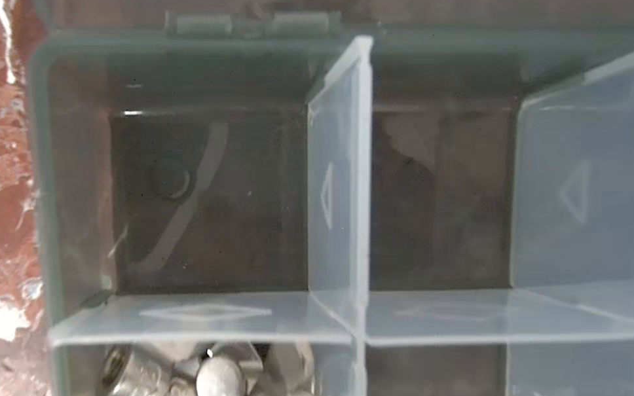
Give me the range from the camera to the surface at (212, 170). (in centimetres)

15.0 cm

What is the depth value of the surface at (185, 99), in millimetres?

145 mm

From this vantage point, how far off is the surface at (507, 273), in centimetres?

17.4 cm

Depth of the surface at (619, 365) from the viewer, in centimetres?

12.6 cm

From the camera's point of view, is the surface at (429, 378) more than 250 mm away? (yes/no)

no

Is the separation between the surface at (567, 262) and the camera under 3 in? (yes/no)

no

